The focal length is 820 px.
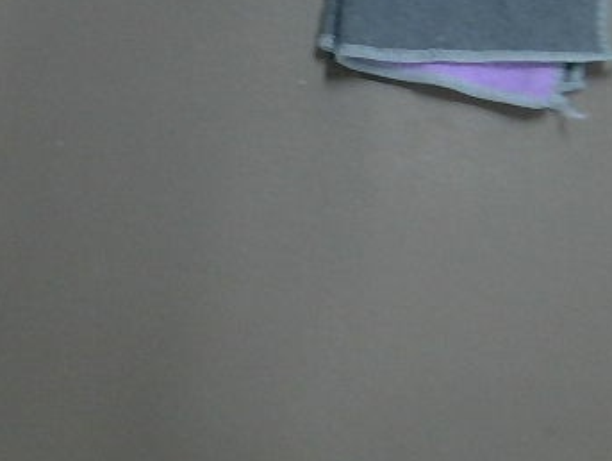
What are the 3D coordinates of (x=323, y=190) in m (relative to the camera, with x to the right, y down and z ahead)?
(0.008, -0.018, 0.376)

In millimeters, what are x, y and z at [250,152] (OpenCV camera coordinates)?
(-25, -36, 376)

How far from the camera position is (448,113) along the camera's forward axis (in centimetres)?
38.4

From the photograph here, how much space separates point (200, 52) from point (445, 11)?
0.114 metres

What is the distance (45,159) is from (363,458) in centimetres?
19.4

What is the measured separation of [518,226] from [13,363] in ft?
0.765

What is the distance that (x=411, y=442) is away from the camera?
364 mm

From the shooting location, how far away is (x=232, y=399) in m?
0.361

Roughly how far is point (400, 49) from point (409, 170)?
0.181ft

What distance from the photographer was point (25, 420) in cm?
35.5

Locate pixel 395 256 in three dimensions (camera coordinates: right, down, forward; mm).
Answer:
(40, 12, 374)

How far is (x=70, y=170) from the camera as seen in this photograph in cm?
37.0

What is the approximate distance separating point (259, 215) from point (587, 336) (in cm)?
15.7

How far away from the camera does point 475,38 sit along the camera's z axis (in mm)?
380

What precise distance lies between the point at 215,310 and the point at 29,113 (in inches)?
4.87

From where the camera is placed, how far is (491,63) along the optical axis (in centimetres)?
38.1

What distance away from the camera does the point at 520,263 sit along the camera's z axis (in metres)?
0.377

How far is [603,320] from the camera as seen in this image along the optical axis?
375 millimetres
